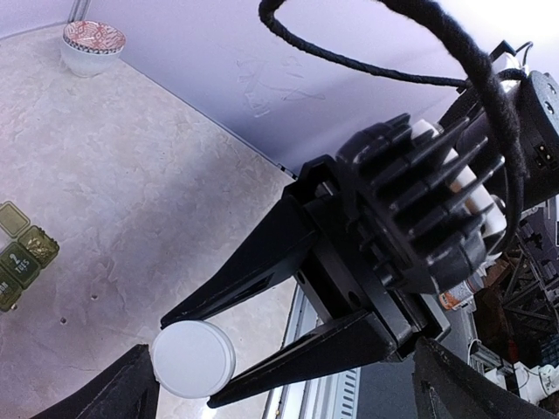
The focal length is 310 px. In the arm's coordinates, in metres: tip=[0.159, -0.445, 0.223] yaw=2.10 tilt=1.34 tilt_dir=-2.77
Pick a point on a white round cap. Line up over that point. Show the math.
White round cap: at (193, 353)
Where the gripper would land: (259, 374)
Gap right in the picture: about -0.026 m
Gap up in the picture: about 0.001 m
Picture right, in the arm's axes = (cos(yaw), sin(yaw)) = (cos(2.10), sin(2.10)) = (-0.505, 0.863)
Picture up, in the arm's axes = (-sin(yaw), cos(yaw)) = (-0.863, -0.505)
Move = gap right * picture right + gap up * picture up = -0.026 * (-0.505, 0.863) + 0.001 * (-0.863, -0.505) = (0.012, -0.023) m
Goal = tip + move = (0.159, -0.445) + (0.012, -0.023) = (0.171, -0.468) m
Length of the move = sqrt(0.012^2 + (-0.023)^2) = 0.026 m
Lined up already (within 0.02 m)? 0.026 >= 0.02, so no
